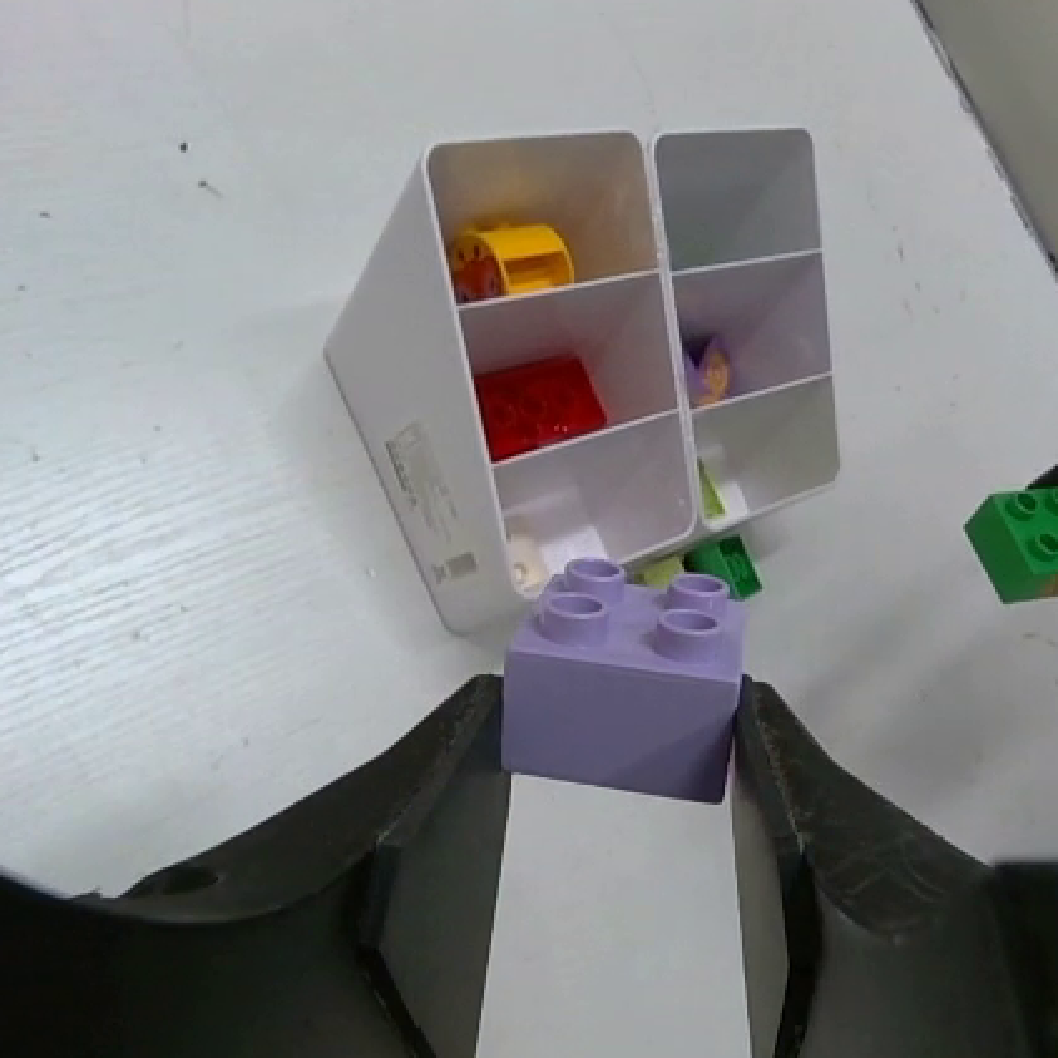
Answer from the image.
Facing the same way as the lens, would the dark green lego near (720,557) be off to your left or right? Right
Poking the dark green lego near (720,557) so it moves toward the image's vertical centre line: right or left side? Right
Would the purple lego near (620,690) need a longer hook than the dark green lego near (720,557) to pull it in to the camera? No
